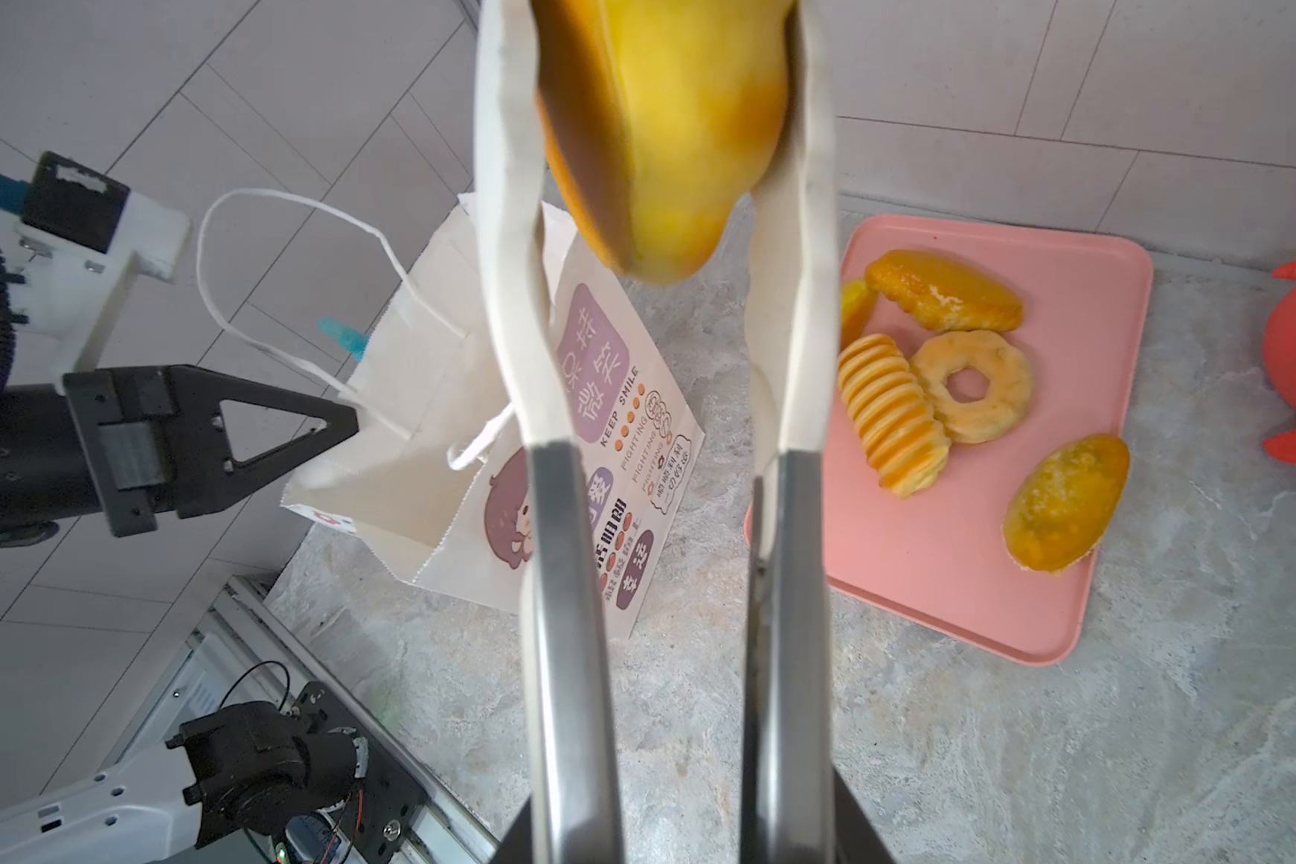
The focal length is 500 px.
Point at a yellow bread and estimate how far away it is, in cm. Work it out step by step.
Position in the image: (880, 389)
Edge pixels: (854, 342), (926, 486)
Span in the image = √((926 − 854)² + (486 − 342)²) = 161 px
True span ≈ 14.1 cm
Depth = focal length × true span ÷ span in the image = 500 × 14.1 ÷ 161 = 43.8 cm
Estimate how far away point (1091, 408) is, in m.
0.429
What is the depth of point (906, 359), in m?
0.486
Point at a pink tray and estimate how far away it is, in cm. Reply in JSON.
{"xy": [915, 554], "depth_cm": 43.0}
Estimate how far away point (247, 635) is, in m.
0.609
